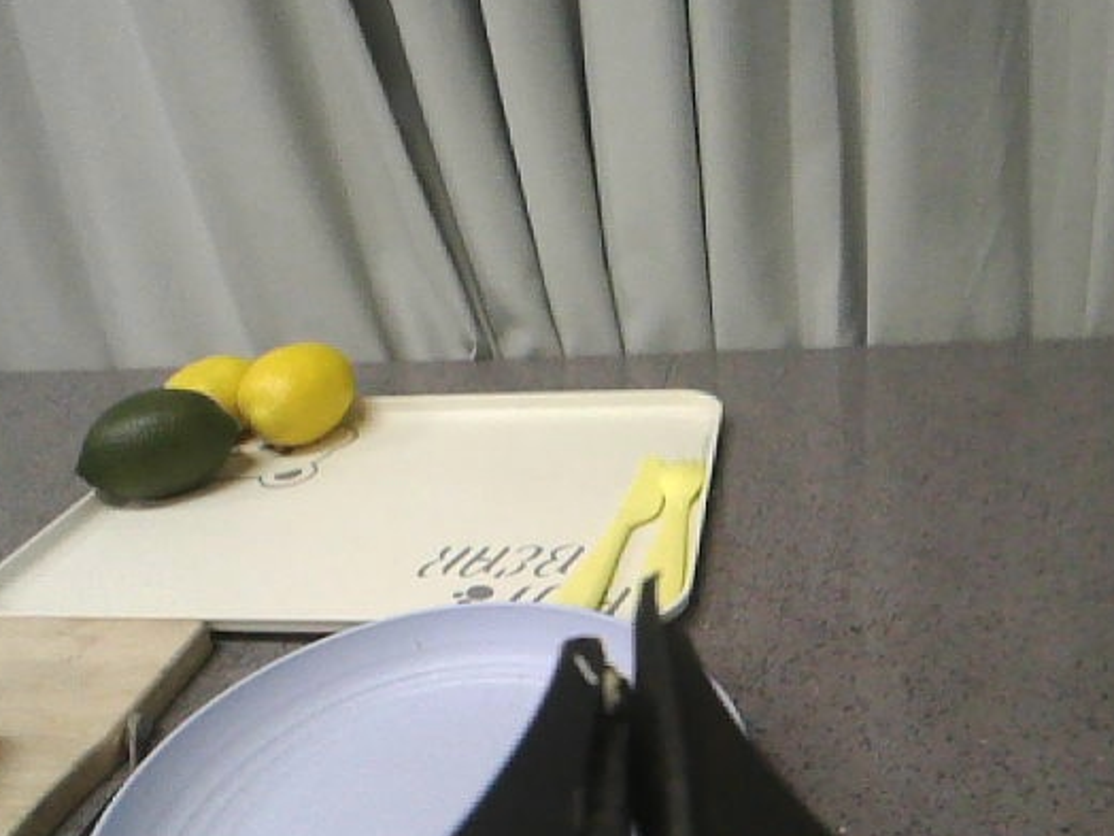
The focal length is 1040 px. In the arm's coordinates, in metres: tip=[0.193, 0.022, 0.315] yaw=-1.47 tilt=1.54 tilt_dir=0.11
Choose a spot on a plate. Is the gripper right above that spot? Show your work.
Plate: at (339, 790)
Where the gripper would land: below the image
Error right in the image ≈ -0.134 m
Error up in the image ≈ 0.221 m
Image right, in the arm's axes = (cos(yaw), sin(yaw)) = (cos(-1.47), sin(-1.47)) = (0.101, -0.995)
Image up, in the arm's axes = (-sin(yaw), cos(yaw)) = (0.995, 0.101)
Move = error right · image right + error up · image up = -0.134 · (0.101, -0.995) + 0.221 · (0.995, 0.101) = (0.206, 0.156) m
Target = tip + move = (0.193, 0.022) + (0.206, 0.156) = (0.399, 0.178) m
Distance to move = √(0.206² + 0.156²) = 0.258 m
Lined up (within 0.02 m)? 0.258 ≥ 0.02, so no
